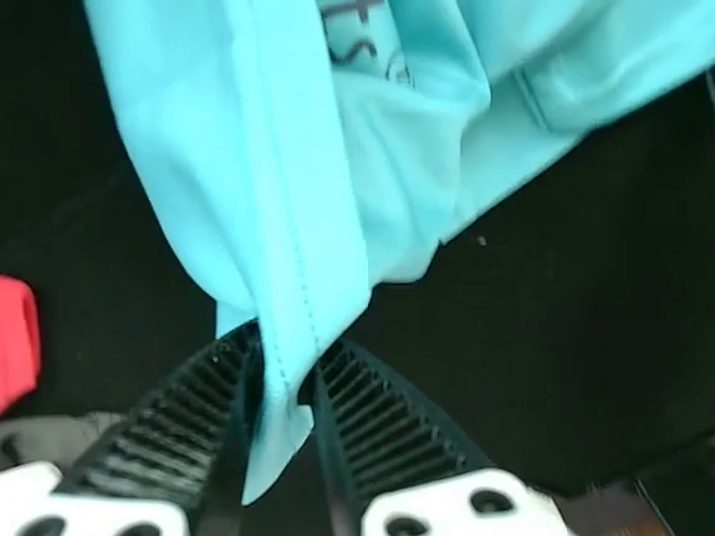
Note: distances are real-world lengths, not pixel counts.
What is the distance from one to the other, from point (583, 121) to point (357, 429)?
15.3 cm

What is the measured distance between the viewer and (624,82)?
19.0 centimetres

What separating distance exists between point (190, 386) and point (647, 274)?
0.202 meters

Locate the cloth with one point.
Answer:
[322, 149]

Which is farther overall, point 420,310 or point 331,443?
point 420,310

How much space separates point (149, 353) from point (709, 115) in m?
0.241

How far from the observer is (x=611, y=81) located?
18.9 cm

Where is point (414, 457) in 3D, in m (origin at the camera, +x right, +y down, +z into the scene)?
(0.009, 0.030, 0.090)

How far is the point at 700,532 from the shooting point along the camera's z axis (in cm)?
29.2

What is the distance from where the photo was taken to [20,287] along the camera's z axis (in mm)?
220

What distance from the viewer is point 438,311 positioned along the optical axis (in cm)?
24.0

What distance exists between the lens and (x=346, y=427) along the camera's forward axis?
9.7 cm

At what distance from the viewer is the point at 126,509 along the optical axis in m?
0.073

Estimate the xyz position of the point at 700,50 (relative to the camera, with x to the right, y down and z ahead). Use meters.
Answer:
(0.114, -0.073, 0.188)

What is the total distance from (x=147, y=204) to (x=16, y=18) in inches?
3.00

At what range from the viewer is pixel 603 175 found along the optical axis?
0.219 meters

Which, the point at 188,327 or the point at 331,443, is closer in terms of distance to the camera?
the point at 331,443

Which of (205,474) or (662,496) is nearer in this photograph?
(205,474)
